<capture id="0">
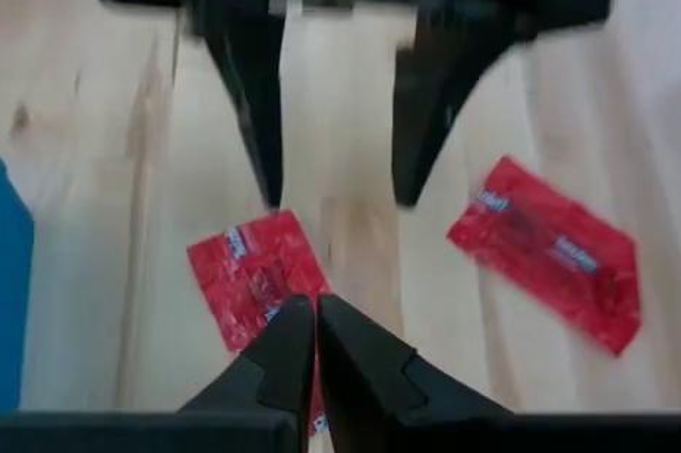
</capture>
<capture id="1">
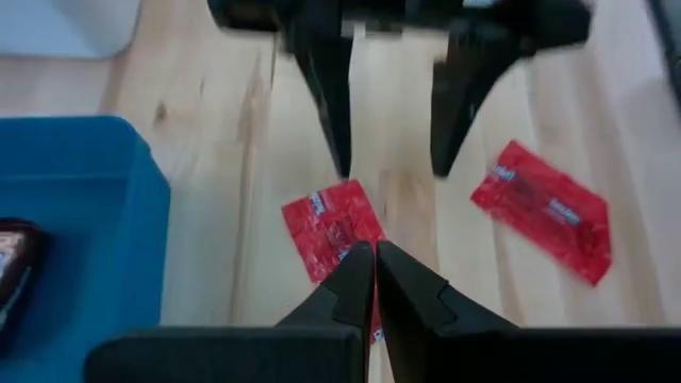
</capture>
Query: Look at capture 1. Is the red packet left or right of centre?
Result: right
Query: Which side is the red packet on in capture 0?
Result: right
